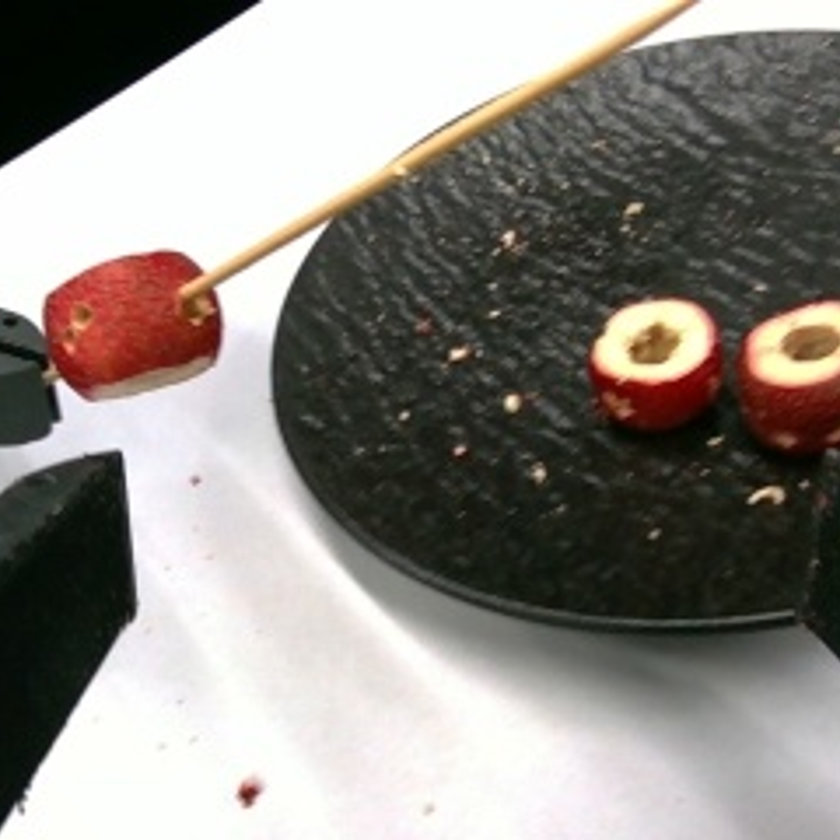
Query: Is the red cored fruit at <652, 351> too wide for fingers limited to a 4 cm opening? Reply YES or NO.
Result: NO
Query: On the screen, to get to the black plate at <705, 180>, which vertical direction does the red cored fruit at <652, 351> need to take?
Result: up
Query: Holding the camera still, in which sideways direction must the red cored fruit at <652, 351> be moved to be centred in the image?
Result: left
